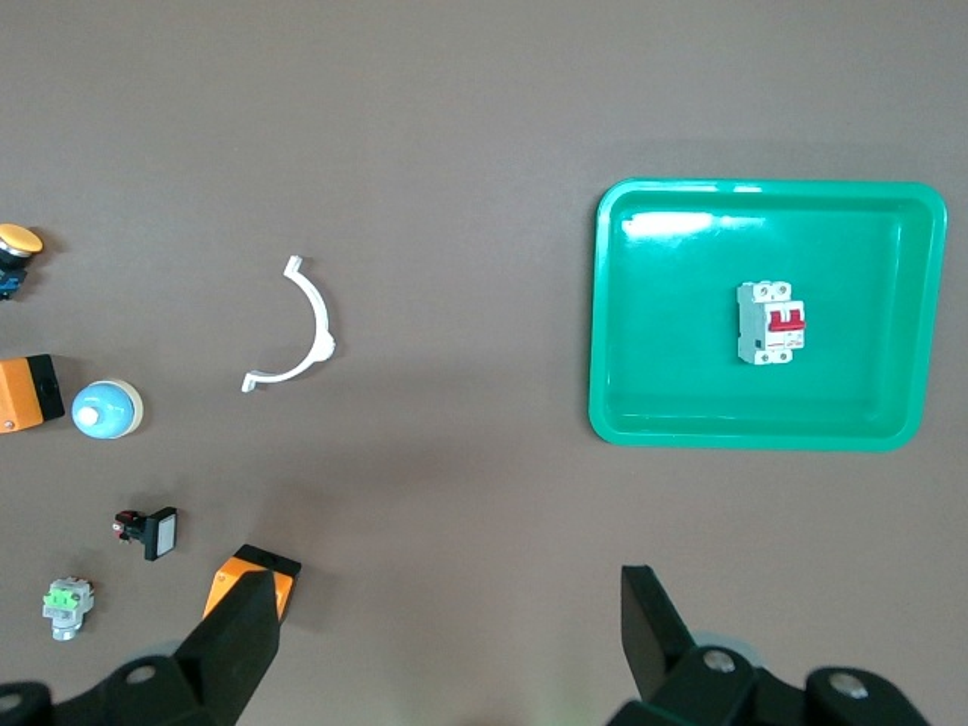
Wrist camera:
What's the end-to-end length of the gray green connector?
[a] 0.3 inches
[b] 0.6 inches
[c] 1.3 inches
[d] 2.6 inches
[d]
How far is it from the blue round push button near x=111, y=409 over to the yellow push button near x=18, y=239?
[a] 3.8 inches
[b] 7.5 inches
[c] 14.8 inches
[b]
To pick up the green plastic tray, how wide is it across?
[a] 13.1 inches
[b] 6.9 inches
[a]
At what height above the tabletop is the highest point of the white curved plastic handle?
0.8 inches
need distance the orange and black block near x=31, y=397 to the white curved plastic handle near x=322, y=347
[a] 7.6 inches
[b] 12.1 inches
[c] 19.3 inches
[b]
